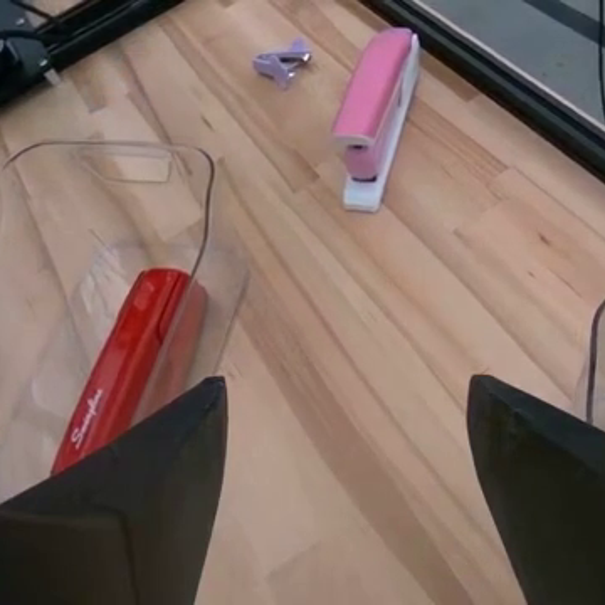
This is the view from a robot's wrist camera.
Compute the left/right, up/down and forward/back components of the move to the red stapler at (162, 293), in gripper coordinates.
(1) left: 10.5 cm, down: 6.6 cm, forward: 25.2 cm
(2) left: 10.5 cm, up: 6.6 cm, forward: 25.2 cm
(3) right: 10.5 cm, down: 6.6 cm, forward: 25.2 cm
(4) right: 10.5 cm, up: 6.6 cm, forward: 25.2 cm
1
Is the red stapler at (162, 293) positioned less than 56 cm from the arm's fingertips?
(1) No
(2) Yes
2
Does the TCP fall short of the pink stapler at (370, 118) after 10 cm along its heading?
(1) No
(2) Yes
2
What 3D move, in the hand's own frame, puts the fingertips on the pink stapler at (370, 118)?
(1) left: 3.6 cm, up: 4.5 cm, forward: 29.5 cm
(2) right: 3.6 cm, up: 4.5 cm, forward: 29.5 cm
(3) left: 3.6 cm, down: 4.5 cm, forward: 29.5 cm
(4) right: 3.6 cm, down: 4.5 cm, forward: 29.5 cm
2
